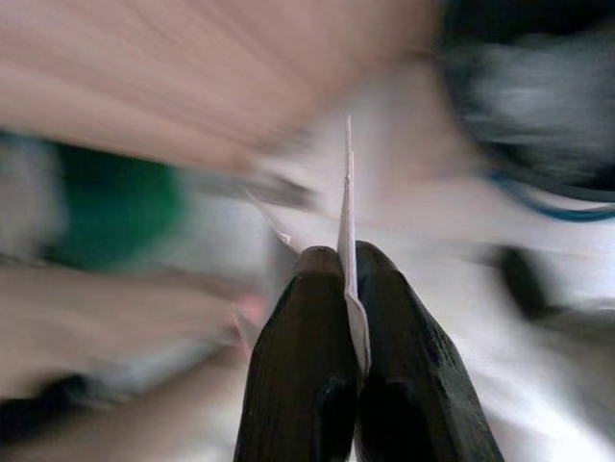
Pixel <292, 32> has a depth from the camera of 406 mm.
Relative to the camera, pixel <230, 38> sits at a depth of 380 mm.
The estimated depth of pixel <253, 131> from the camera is 577 mm.
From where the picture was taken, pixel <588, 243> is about 550 mm away.
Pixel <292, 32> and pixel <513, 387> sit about 562 mm from each other.
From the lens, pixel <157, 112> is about 442 mm away.
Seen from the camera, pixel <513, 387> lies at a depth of 572 mm.
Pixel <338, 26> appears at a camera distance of 427 mm.
